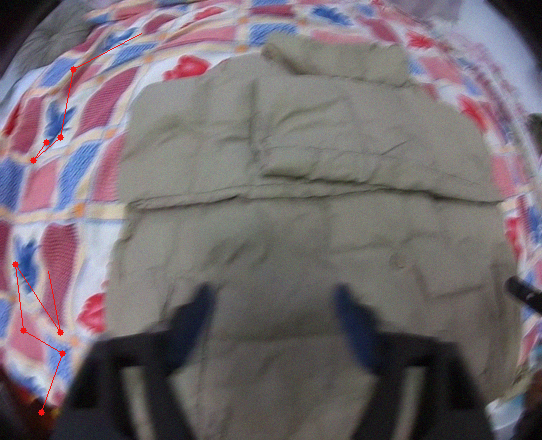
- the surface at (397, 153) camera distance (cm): 17.1
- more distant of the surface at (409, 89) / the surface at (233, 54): surface at (233, 54)
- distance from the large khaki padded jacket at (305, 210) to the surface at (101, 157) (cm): 26.1
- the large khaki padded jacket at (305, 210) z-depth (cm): 17.4
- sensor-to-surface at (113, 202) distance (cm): 18.7
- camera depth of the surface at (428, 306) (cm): 14.7
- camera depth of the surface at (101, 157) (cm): 18.9
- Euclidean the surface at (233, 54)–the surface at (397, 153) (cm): 30.2
